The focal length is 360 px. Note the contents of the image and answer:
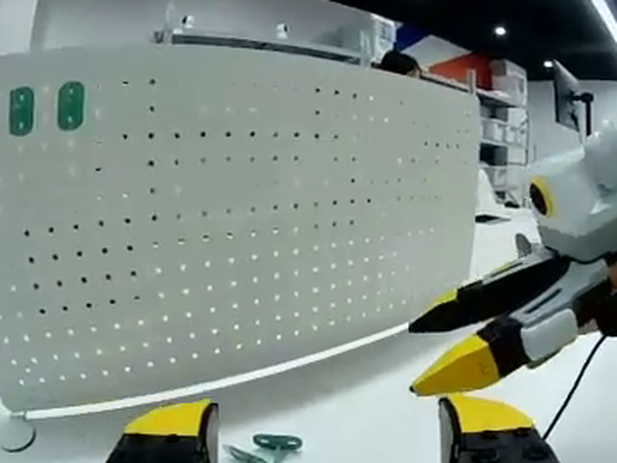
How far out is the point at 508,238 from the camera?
3.623ft

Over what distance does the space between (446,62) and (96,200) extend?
4645mm

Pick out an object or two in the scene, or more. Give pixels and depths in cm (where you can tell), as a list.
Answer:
- white perforated mounting plate (228, 226): 36.1 cm
- cable (568, 400)
- loose green hook assembly (253, 458): 26.3 cm

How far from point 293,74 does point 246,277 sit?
225 millimetres

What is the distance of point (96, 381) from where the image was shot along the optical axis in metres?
0.31

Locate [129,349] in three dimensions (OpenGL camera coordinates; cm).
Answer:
(-18.7, -12.1, -32.7)

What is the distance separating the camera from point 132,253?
1.037 feet

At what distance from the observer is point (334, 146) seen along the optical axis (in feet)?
1.33

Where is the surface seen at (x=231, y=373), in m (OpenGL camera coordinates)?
(-0.091, -0.165, -0.393)

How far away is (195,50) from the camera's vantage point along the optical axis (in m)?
0.31

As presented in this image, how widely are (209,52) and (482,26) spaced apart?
4616 mm

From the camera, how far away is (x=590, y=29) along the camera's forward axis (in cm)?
295.5

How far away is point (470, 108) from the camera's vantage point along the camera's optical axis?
20.62 inches

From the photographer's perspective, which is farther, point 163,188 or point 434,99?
point 434,99

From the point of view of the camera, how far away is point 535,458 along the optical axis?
58 mm

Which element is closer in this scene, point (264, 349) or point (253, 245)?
point (253, 245)

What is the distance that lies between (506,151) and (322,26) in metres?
2.81

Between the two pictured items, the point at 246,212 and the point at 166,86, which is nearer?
the point at 166,86
